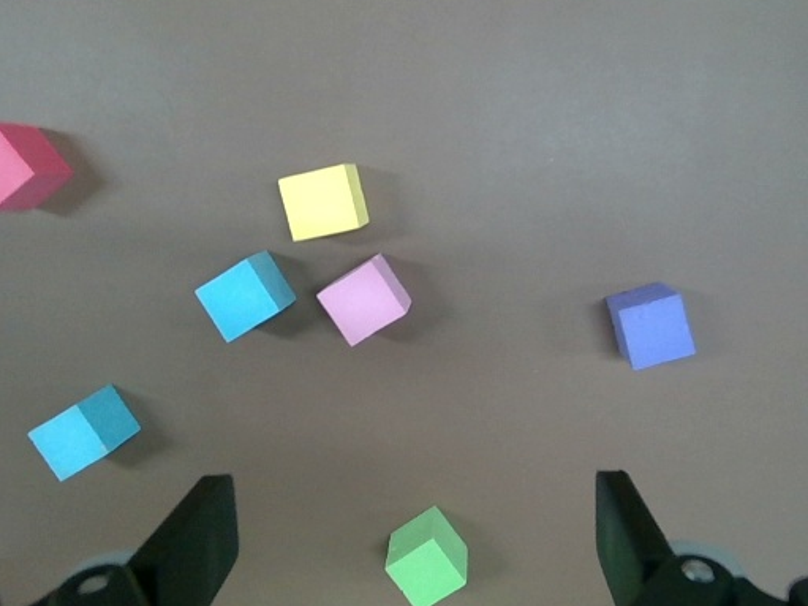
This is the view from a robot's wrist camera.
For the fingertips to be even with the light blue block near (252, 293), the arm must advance 15.9 inches.
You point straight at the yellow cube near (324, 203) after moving 4.1 inches left and 2.5 inches up.
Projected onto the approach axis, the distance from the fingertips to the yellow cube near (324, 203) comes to 15.7 inches.
